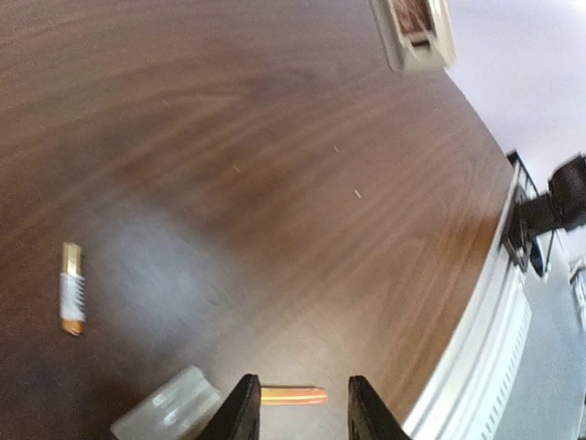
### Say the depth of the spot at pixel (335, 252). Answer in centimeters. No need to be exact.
21 cm

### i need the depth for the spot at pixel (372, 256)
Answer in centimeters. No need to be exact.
22 cm

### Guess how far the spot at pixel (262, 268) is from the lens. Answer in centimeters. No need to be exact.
18 cm

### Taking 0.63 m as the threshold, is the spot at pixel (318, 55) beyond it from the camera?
No

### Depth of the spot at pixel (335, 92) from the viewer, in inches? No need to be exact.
11 in

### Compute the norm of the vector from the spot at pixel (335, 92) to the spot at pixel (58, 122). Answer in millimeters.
239 mm

